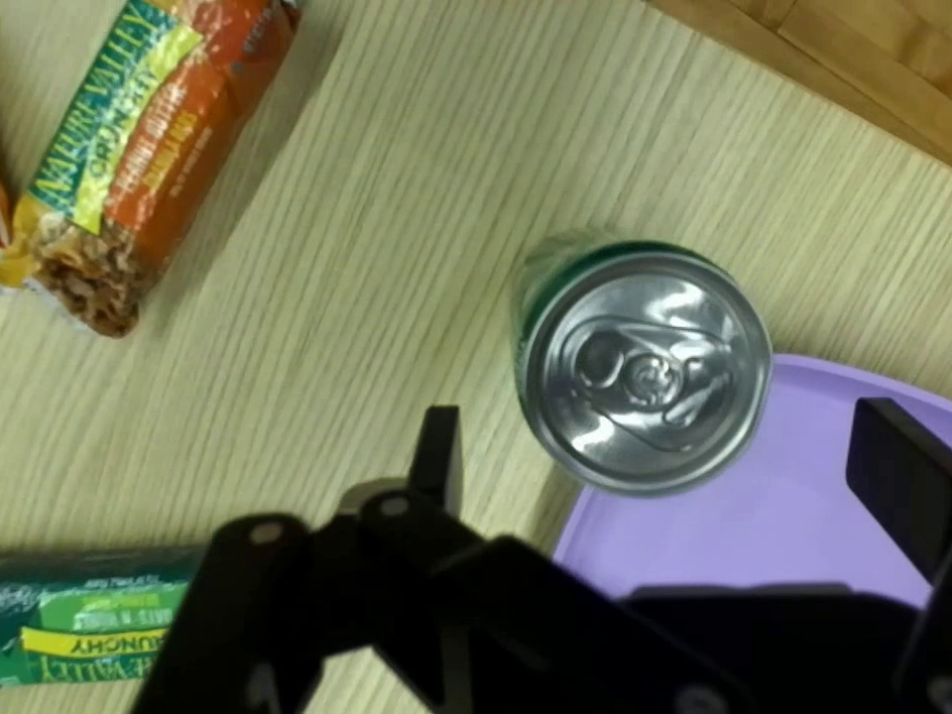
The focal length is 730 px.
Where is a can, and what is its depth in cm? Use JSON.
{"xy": [644, 350], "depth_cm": 15.2}
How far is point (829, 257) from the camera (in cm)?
26.0
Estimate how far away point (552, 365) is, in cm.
15.2
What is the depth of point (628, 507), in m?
0.27
